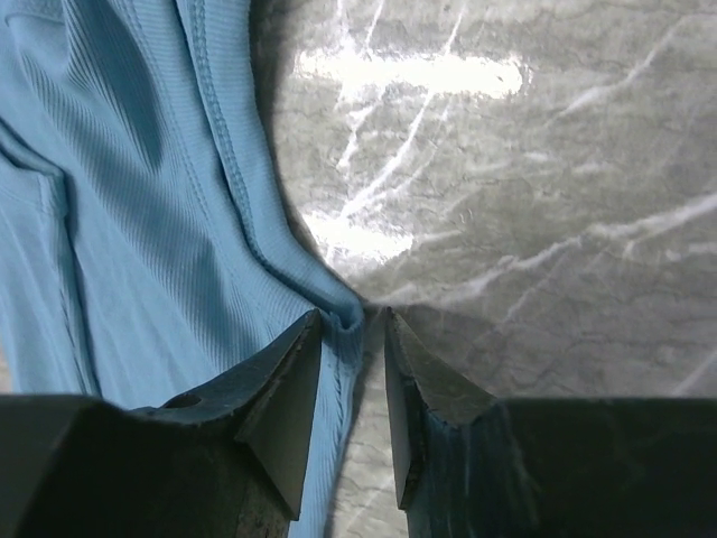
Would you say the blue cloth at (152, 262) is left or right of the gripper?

left

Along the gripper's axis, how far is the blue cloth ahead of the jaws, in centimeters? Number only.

3.4

